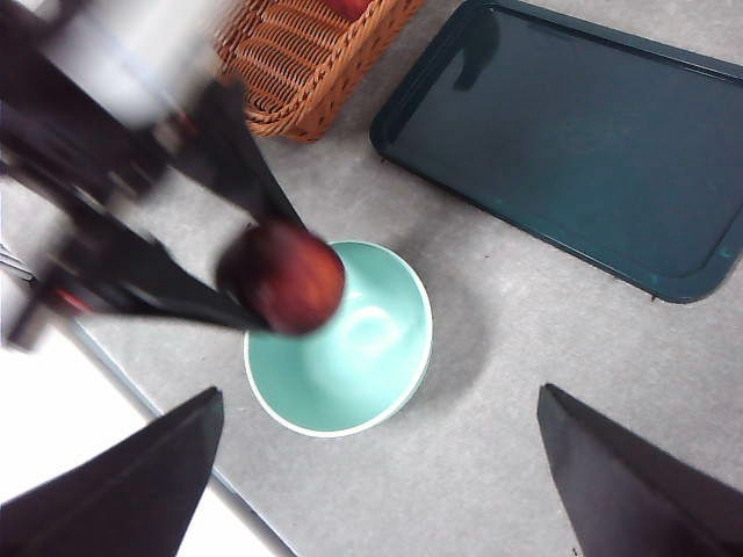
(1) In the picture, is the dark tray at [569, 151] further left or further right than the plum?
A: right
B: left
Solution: A
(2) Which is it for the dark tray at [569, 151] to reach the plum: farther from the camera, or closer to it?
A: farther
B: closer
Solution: B
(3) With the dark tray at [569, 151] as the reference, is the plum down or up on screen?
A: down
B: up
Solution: A
